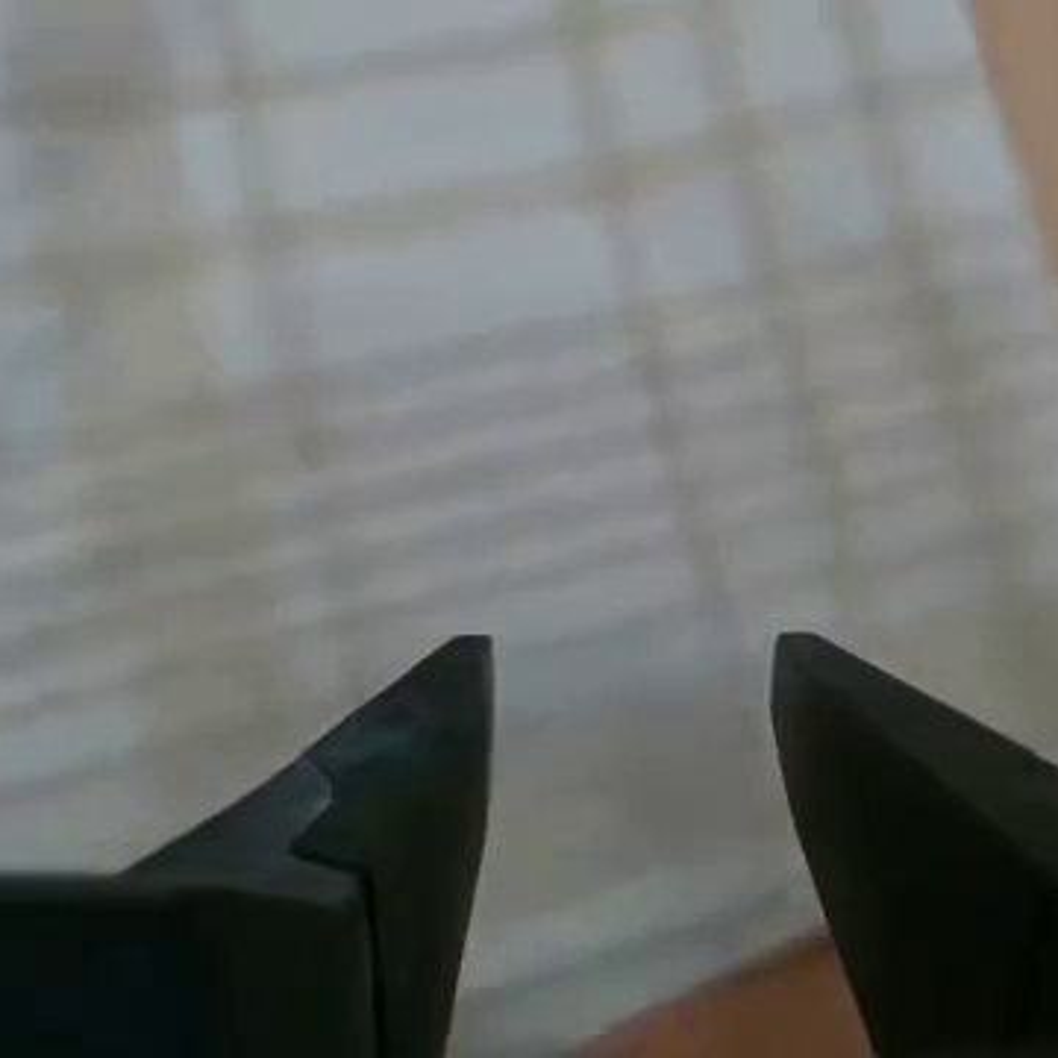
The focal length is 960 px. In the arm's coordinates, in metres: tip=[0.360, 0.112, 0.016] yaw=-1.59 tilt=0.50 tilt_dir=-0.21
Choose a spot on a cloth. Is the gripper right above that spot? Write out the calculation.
Cloth: pixel (345, 383)
Where the gripper would land: (608, 687)
Offset right in the picture ≈ -0.037 m
Offset up in the picture ≈ 0.040 m
Picture right, in the arm's axes = (cos(yaw), sin(yaw)) = (cos(-1.59), sin(-1.59)) = (-0.019, -1.000)
Picture up, in the arm's axes = (-sin(yaw), cos(yaw)) = (1.000, -0.019)
Move = offset right * picture right + offset up * picture up = -0.037 * (-0.019, -1.000) + 0.040 * (1.000, -0.019) = (0.041, 0.036) m
Goal = tip + move = (0.360, 0.112) + (0.041, 0.036) = (0.401, 0.148) m
Distance to move = sqrt(0.041^2 + 0.036^2) = 0.055 m
Lined up (within 0.02 m)? 0.055 >= 0.02, so no
